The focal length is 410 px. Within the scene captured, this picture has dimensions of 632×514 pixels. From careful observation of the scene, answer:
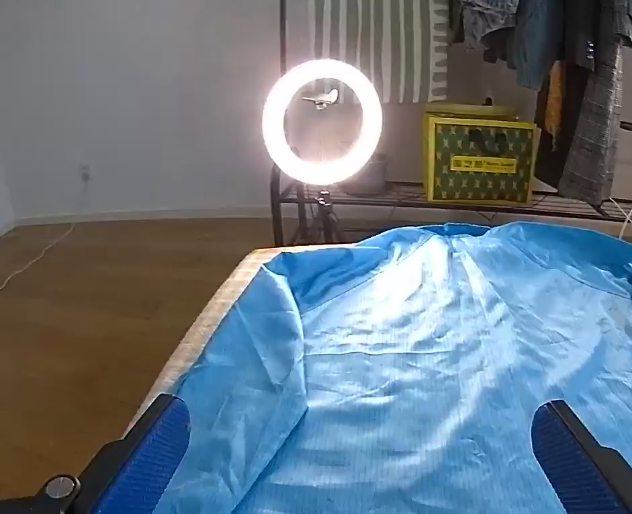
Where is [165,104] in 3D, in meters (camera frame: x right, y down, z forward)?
(-0.707, -0.709, 1.734)

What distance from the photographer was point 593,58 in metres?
0.809

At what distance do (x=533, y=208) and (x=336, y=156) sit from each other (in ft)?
2.340

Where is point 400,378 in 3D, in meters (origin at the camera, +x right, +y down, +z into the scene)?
(0.095, 0.137, 0.444)

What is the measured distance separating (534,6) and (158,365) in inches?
52.34

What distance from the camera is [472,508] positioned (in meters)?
0.279

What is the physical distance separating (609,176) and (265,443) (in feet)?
3.906

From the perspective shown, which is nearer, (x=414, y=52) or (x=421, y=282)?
(x=421, y=282)

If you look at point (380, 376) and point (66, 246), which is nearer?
point (380, 376)

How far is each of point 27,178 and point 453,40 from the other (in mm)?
2436

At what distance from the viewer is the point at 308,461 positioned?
1.173 ft

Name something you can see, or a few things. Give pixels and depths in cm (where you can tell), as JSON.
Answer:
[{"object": "ring light", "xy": [322, 121]}, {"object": "blue coat", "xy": [422, 396], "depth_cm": 41.3}, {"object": "collar", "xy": [461, 232], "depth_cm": 75.8}]

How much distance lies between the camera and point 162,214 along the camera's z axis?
6.528ft

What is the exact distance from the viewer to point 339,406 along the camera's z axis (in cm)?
41.8

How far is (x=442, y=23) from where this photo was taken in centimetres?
105.8

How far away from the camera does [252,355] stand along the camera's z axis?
0.495 metres

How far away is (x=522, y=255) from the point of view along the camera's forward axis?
65.3cm

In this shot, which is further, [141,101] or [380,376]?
[141,101]
